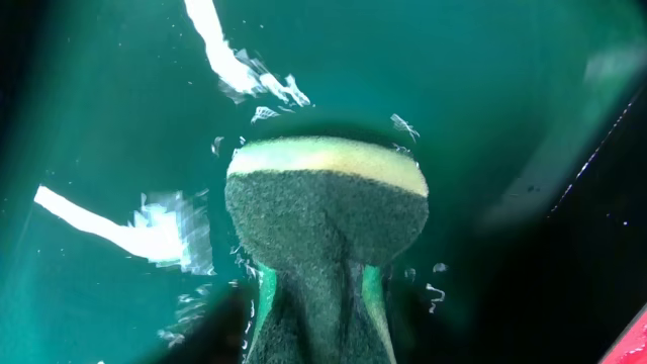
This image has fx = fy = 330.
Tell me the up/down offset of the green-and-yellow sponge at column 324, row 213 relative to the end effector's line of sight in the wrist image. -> 2.9 centimeters up
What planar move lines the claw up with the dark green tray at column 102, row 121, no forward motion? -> 7.3 centimeters to the left and 4.3 centimeters up
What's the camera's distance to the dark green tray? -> about 10.8 centimeters
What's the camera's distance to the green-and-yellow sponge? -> about 8.2 centimeters
